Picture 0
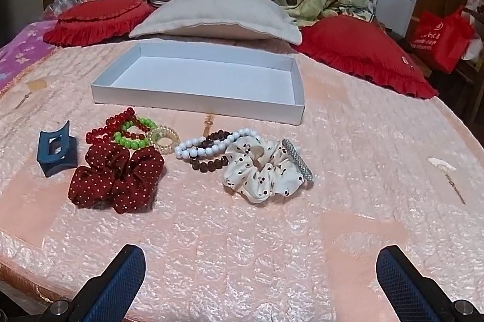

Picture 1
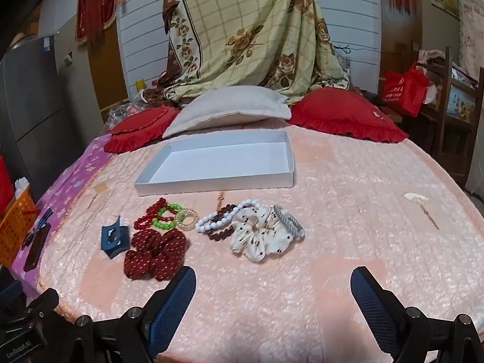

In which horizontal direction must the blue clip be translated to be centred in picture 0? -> right
